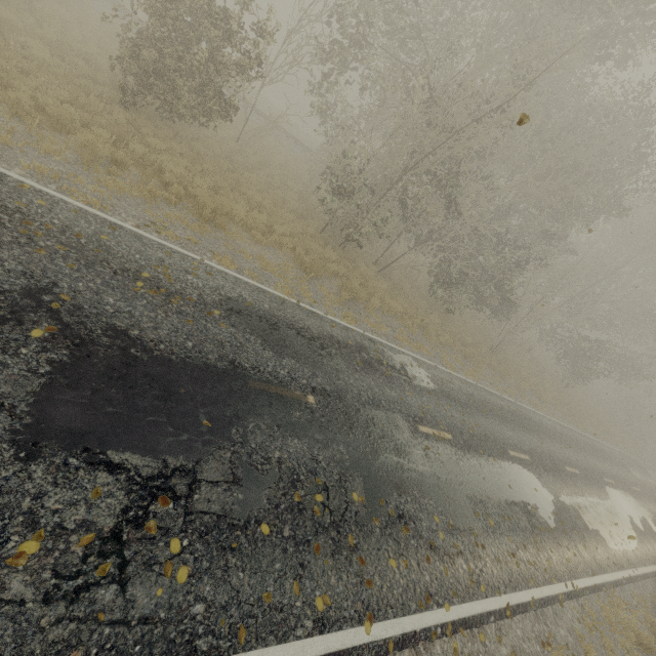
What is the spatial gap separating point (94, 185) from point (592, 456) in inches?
1002

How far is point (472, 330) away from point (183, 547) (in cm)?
2171

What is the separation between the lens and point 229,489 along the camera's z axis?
14.7 feet

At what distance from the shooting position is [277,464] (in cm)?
520

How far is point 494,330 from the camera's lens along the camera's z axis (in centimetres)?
2764

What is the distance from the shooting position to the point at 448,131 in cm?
1204

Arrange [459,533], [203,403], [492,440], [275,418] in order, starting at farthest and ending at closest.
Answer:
[492,440]
[459,533]
[275,418]
[203,403]

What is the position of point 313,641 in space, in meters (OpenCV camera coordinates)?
(-0.18, 3.75, 3.93)

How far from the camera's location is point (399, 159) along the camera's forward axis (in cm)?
1324

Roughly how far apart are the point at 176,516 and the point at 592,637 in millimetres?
10083

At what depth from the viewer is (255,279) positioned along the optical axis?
9297 millimetres

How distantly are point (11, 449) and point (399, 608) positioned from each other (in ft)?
17.9

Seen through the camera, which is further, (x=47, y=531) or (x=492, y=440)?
(x=492, y=440)

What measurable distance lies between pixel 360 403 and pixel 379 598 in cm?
368

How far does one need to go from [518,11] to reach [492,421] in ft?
59.0

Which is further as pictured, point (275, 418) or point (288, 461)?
point (275, 418)

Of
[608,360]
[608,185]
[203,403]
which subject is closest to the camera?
[203,403]

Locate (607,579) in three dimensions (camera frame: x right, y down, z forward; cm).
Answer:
(824, 742, 967)

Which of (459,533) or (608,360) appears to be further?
(608,360)

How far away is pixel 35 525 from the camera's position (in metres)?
3.11

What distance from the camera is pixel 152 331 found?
546 centimetres

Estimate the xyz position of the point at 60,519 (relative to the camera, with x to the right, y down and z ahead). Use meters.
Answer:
(-2.64, 1.89, 3.25)

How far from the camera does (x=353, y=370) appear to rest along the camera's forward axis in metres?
8.66
